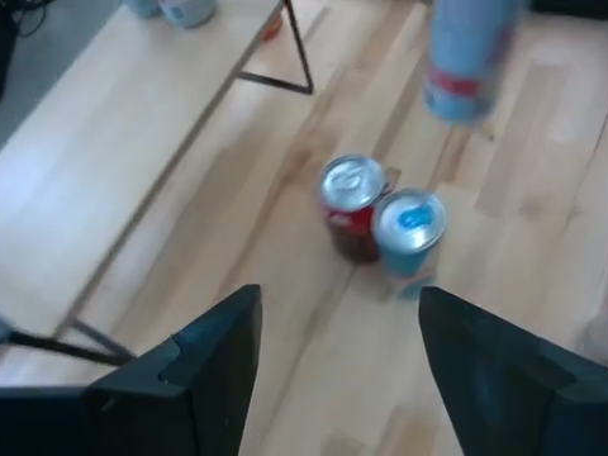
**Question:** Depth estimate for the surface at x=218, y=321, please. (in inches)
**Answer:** Close to 3.2 inches.

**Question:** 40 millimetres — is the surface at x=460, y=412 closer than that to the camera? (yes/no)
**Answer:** No.

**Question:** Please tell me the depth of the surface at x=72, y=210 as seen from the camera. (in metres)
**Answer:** It's roughly 0.365 metres from the lens.

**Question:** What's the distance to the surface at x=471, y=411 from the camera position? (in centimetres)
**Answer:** Approximately 8.0 centimetres.

